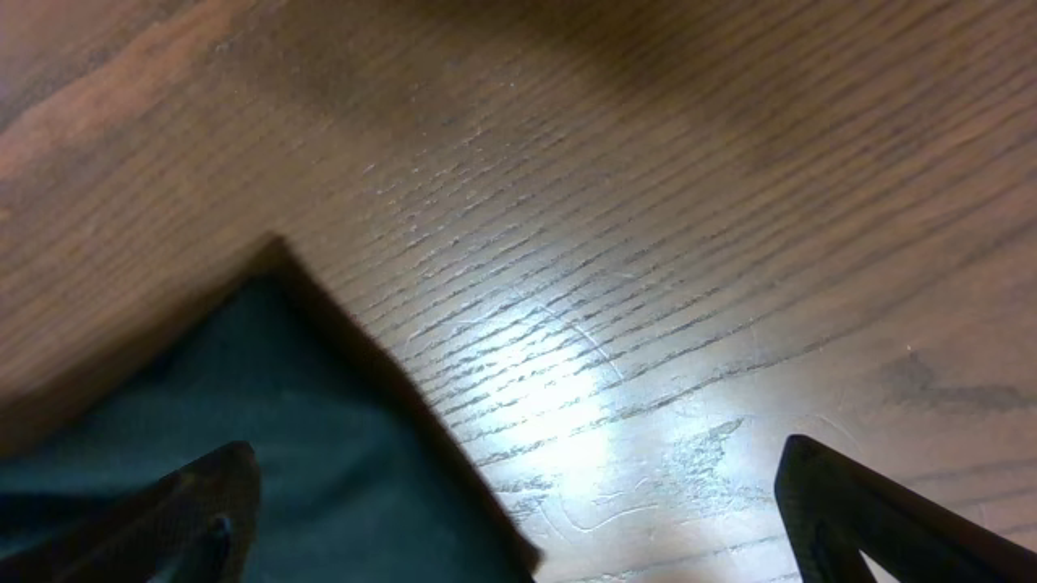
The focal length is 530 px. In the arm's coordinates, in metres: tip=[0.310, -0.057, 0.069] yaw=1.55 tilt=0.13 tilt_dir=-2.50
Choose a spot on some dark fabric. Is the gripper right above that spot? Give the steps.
Dark fabric: at (368, 517)
Going straight down, the gripper lands at: (535, 316)
Error right in the image ~ -0.065 m
Error up in the image ~ -0.089 m
Image right, in the arm's axes = (cos(yaw), sin(yaw)) = (cos(1.55), sin(1.55)) = (0.021, 1.000)
Image up, in the arm's axes = (-sin(yaw), cos(yaw)) = (-1.000, 0.021)
Move = error right * image right + error up * image up = -0.065 * (0.021, 1.000) + (-0.089) * (-1.000, 0.021) = (0.088, -0.067) m
New position = tip + move = (0.310, -0.057) + (0.088, -0.067) = (0.398, -0.124) m
Length of the move = sqrt(0.088**2 + (-0.067)**2) = 0.111 m
Lined up (within 0.02 m)? 0.111 >= 0.02, so no
